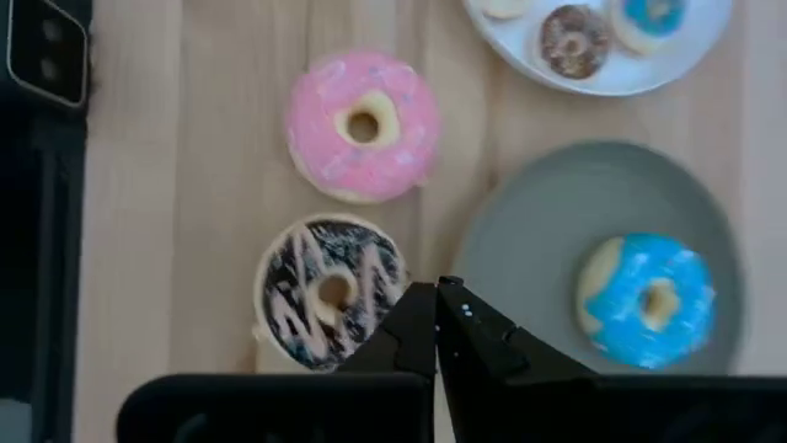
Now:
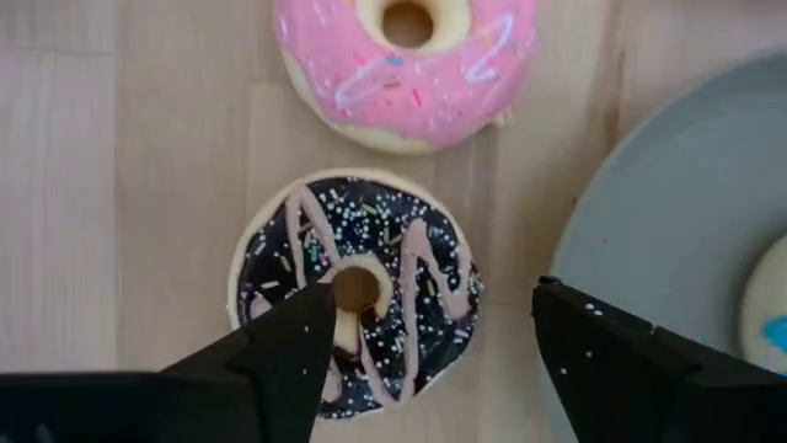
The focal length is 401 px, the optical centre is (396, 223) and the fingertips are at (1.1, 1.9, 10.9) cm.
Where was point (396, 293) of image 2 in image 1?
[360, 288]
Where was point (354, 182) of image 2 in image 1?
[334, 223]
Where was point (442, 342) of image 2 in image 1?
[387, 315]
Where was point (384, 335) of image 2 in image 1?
[353, 314]
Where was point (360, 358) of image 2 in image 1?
[338, 330]
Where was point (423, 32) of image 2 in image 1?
[373, 130]
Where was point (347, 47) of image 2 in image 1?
[328, 145]
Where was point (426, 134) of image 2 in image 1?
[375, 194]
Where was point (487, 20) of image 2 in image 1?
[409, 129]
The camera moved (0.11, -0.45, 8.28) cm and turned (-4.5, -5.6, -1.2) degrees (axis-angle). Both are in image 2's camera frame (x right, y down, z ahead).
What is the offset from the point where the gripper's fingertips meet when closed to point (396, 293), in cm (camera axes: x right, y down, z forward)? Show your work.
Same point in image 1: (360, 288)
Lens distortion: small
Without the rotation = (360, 288) rotated by (4.5, 5.6, 1.2) degrees = (398, 255)
Parallax in y = 255 - 293 = -38 px
Pixels from centre = 255 - 223 = 32 px
Depth = (focal length * move down - pixels from centre * move ahead) / parallax = (401 * (-0.45) - 32 * 8.28) / (-38) = (-180.45 - 264.96) / (-38) = -445.41 / (-38) = 11.7 cm
Right of the camera = (x - centre x) * depth / focal length = (396 - 396) * 11.7 / 401 = 0.0 cm
Down from the camera = (y - centre y) * depth / focal length = (293 - 223) * 11.7 / 401 = 2.0 cm
From the fingertips = (right, down, depth) - fingertips = (0.0, 2.0, 11.7) - (1.1, 1.9, 10.9) = (-1.1, 0.1, 0.8) cm
Would the fingertips close on that exact spot? maybe
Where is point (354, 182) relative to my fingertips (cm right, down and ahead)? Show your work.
Same point in image 1: (334, 223)
Lens distortion: small
Without the rotation = (334, 223) rotated by (4.5, 5.6, 1.2) degrees = (374, 191)
Parallax in x = 374 - 354 = 20 px
Pixels from centre = 374 - 396 = -22 px
Depth = (focal length * move right - pixels from centre * move ahead) / parallax = (401 * 0.11 - (-22) * 8.28) / 20 = (44.11 - (-182.16)) / 20 = 226.27 / 20 = 11.3 cm
Right of the camera = (x - centre x) * depth / focal length = (354 - 396) * 11.3 / 401 = -1.2 cm
Down from the camera = (y - centre y) * depth / focal length = (182 - 223) * 11.3 / 401 = -1.2 cm
From the fingertips = (right, down, depth) - fingertips = (-1.2, -1.2, 11.3) - (1.1, 1.9, 10.9) = (-2.3, -3.1, 0.4) cm
Would the fingertips close on that exact spot? no
